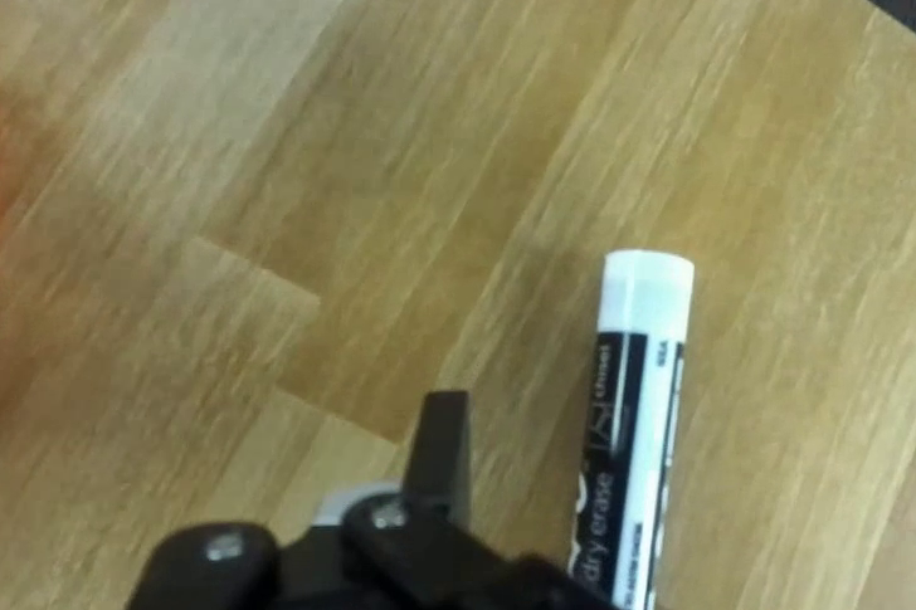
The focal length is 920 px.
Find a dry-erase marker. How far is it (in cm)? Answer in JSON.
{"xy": [637, 429], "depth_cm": 17.5}
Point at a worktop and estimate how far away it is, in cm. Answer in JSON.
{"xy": [817, 233], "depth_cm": 21.6}
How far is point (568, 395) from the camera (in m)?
0.193
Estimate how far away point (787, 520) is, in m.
0.205
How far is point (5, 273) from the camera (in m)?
0.165
